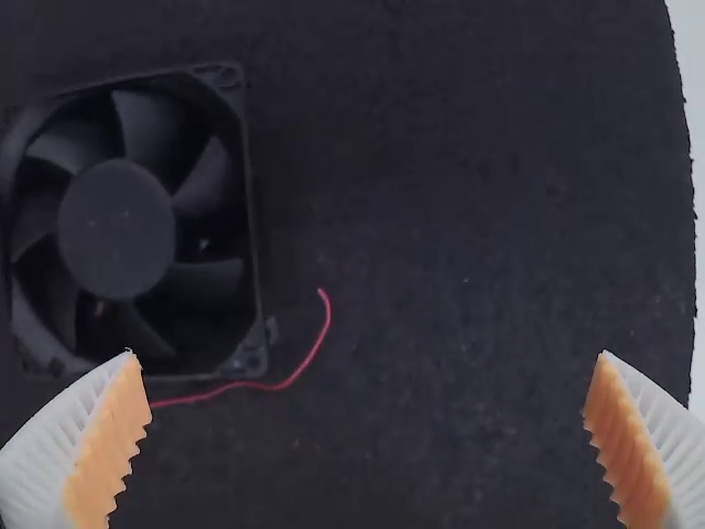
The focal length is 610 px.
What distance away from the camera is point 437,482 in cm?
22.3

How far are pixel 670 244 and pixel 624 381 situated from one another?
122mm

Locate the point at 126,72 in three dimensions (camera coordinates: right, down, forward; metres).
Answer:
(-0.086, -0.075, 0.195)

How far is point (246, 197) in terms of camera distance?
17.7cm

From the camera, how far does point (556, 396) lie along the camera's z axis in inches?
8.61

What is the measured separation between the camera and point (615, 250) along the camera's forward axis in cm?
21.0

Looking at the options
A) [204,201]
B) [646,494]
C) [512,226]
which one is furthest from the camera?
[512,226]

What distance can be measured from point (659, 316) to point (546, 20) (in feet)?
0.40

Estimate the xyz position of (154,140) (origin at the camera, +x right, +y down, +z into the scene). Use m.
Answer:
(-0.064, -0.043, 0.175)

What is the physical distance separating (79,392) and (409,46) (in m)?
0.15

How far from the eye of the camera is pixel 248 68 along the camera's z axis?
197 mm

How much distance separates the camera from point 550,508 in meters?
0.23

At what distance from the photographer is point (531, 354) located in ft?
0.71

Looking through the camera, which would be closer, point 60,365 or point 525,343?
point 60,365

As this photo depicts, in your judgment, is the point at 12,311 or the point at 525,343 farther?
the point at 525,343

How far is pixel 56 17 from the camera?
0.19 m

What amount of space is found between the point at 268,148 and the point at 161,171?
0.133 feet

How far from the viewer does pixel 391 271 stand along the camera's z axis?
0.21 m

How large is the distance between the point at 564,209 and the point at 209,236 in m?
0.12

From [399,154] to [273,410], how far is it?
10.2 cm

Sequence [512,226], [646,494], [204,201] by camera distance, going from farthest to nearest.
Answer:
[512,226] → [204,201] → [646,494]

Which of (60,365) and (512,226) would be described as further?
(512,226)

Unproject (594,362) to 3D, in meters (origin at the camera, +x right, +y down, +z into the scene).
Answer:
(0.090, 0.032, 0.217)
